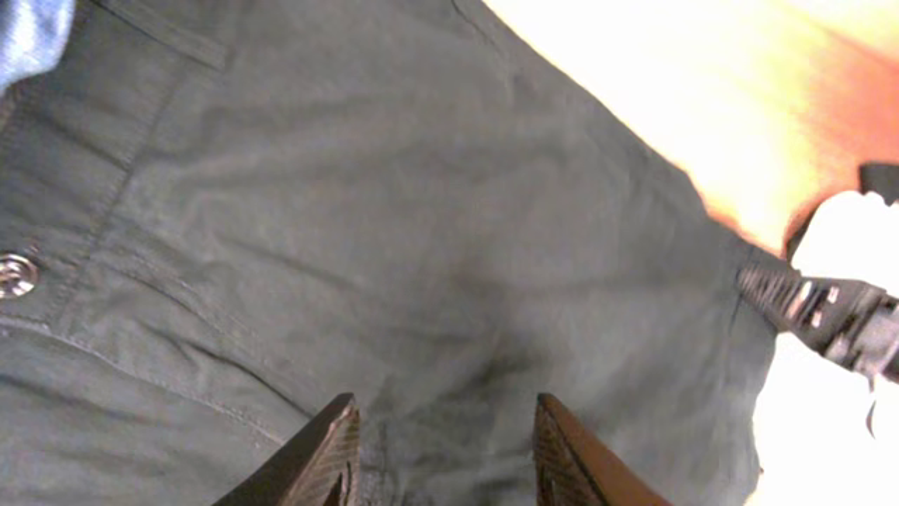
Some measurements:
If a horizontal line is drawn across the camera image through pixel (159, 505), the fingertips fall above it.
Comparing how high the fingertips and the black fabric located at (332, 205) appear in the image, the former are lower.
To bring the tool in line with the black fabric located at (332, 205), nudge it left.
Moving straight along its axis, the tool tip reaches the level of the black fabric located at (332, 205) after 14 centimetres.
